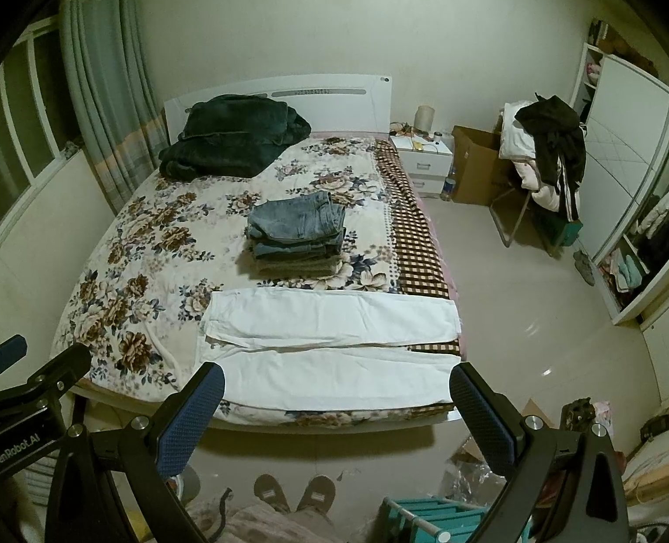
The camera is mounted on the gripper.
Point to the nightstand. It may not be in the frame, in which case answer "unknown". (422, 165)
